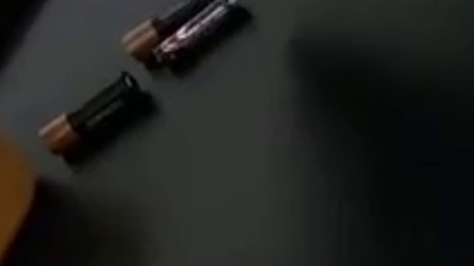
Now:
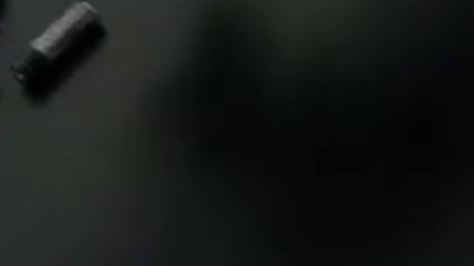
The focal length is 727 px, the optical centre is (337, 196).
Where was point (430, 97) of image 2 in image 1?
out of view
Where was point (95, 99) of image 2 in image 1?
[238, 76]
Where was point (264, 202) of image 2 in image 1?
[412, 107]
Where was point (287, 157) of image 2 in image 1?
[421, 60]
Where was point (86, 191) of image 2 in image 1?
[252, 154]
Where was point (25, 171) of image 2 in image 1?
[198, 156]
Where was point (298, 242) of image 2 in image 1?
[453, 132]
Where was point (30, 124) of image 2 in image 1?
[191, 116]
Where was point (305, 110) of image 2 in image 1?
[427, 13]
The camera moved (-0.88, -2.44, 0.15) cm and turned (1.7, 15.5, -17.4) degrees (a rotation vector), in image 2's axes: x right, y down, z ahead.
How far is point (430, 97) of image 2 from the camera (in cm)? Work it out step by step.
Match in image 1: out of view, so can't triangulate
Depth by eye ≈ 25.4 cm
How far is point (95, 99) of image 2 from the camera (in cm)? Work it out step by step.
Match in image 1: (238, 76)
Lens distortion: small
Without the rotation = (238, 76) rotated by (-1.7, -15.5, 17.4) degrees = (70, 34)
Shift in y = 34 - 99 = -65 px
Pixels from centre = 34 - 196 = -162 px
Depth = (focal length × move down - pixels from centre × move ahead) / shift = (727 × (-2.44) - (-162) × 0.15) / (-65) = (-1773.88 - (-24.3)) / (-65) = -1749.58 / (-65) = 26.9 cm
